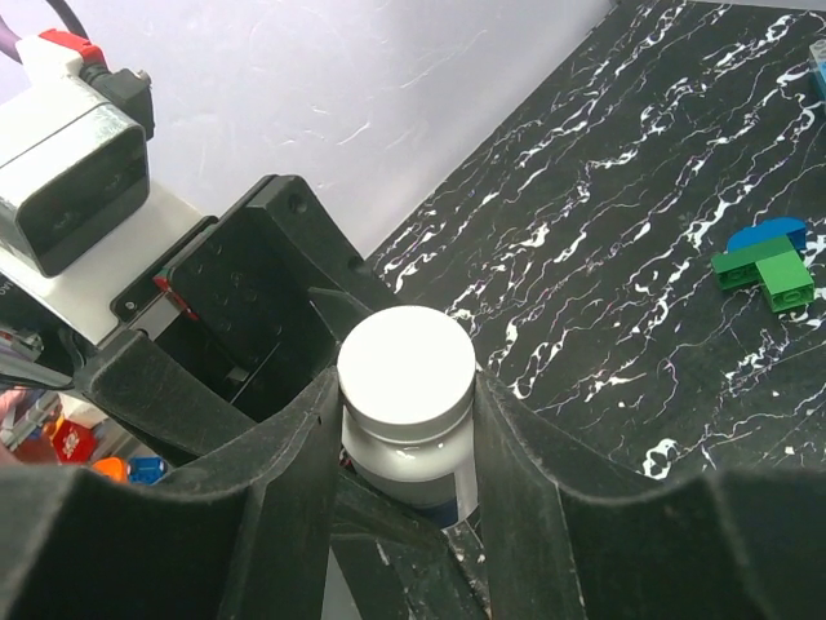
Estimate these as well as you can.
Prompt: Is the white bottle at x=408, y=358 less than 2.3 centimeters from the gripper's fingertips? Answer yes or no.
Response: yes

